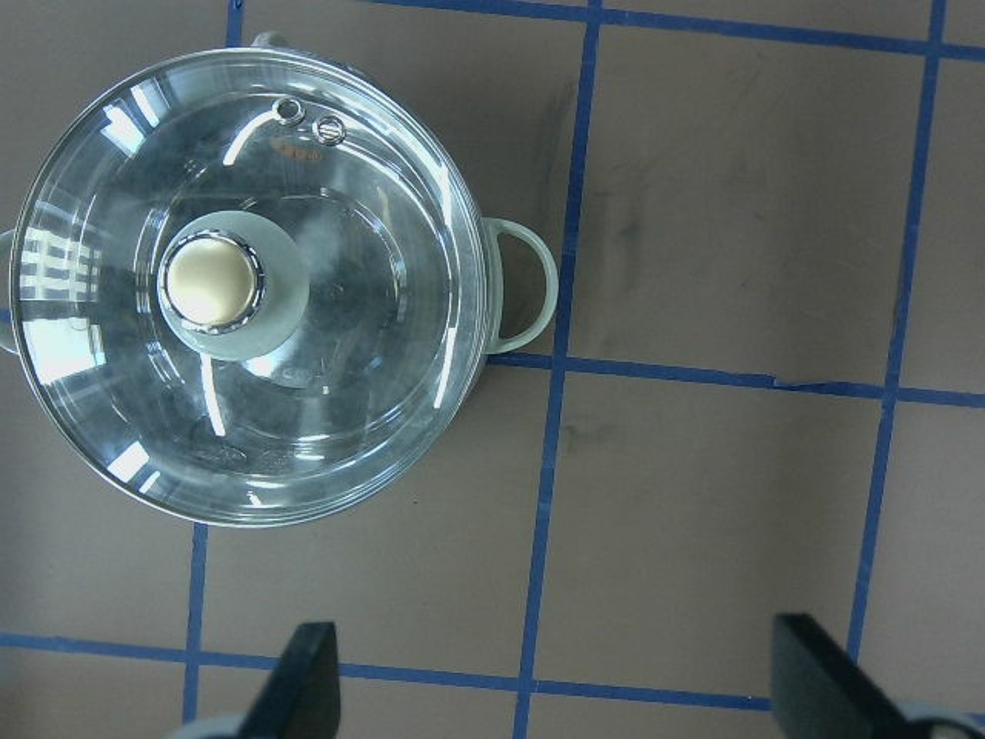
Tell the distance of the fingers tips to the lid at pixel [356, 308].
[1] 11.1in [2] 5.7in [3] 21.6in [4] 42.0in
[1]
